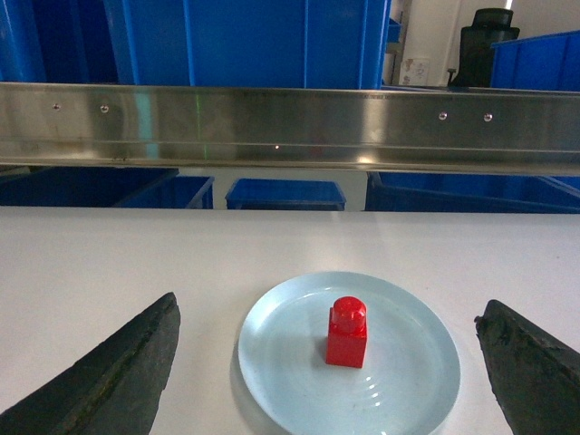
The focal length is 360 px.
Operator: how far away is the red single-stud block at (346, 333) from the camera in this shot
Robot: about 0.291 metres
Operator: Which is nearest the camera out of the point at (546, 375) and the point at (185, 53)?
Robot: the point at (546, 375)
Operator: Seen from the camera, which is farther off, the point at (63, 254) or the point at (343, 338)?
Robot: the point at (63, 254)
